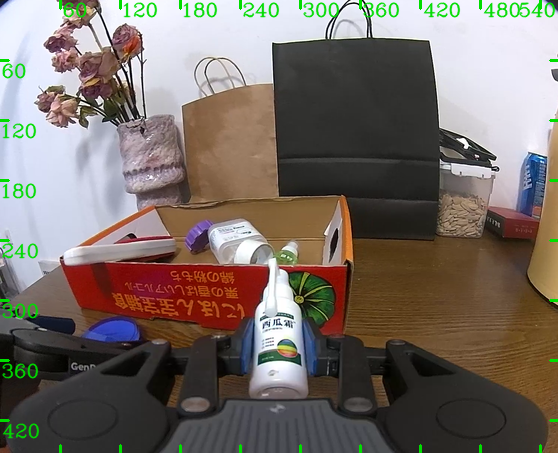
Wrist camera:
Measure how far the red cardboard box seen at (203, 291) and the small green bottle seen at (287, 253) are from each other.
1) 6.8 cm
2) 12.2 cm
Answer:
2
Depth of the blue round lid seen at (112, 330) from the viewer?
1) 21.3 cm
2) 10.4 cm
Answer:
1
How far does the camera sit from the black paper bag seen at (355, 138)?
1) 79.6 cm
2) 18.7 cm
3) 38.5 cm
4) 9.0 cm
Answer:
3
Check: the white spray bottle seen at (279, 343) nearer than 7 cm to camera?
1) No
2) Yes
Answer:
1
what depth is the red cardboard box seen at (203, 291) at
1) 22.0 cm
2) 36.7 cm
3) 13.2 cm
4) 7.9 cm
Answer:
1
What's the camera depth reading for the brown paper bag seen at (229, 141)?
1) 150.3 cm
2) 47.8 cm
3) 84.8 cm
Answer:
2
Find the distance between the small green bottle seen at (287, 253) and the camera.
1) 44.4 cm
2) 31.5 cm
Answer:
2
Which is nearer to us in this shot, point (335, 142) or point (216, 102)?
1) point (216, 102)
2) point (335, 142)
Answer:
2
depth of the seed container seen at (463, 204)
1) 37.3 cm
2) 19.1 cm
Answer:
1
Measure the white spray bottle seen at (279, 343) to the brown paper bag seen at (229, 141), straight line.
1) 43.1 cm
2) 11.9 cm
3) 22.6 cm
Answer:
1
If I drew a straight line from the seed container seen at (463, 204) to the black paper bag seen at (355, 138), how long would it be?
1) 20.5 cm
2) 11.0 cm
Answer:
1
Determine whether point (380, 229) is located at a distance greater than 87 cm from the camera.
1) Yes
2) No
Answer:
2
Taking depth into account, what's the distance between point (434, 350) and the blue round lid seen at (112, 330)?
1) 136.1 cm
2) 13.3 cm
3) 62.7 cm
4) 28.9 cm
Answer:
4
